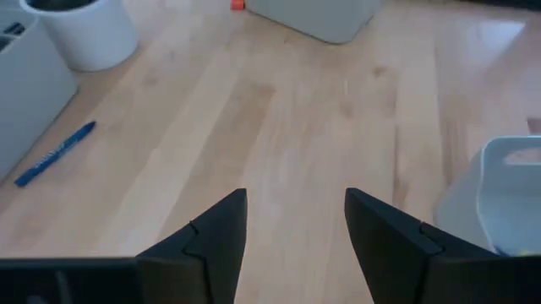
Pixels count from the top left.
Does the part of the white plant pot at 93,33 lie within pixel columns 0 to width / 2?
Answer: Yes
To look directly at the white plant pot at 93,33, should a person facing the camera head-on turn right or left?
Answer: Right
